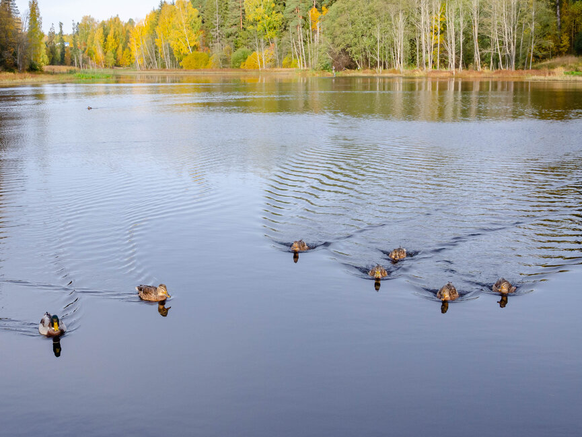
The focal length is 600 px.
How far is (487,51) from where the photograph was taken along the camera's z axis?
3104 inches

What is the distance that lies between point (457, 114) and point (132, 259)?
29188 millimetres

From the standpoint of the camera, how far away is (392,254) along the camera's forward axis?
37.7 ft

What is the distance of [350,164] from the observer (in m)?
20.9

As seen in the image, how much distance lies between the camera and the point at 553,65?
262 ft

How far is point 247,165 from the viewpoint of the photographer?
2110 cm

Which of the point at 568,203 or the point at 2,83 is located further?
the point at 2,83

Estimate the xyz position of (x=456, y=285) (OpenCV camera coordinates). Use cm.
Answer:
(284, 116, 1038)

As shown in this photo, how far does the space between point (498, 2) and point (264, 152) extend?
64.7 meters

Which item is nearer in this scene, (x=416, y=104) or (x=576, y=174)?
(x=576, y=174)

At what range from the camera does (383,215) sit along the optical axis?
1429cm

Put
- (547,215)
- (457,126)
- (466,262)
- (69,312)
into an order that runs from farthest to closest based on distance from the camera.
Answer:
(457,126)
(547,215)
(466,262)
(69,312)

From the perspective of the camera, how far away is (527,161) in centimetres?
2161

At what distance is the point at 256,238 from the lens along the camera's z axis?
43.3 ft

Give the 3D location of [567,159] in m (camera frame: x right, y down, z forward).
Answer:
(10.04, -2.15, 22.09)

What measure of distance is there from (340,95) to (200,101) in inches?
496

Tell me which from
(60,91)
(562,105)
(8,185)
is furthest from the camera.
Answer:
(60,91)

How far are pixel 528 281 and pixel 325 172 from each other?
32.0 ft

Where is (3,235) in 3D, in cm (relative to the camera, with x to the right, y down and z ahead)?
(-628, 37, 1291)

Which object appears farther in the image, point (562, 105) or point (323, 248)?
point (562, 105)

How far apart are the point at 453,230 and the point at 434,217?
1.06m

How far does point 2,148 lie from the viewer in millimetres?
24660

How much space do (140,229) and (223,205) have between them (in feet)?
9.71
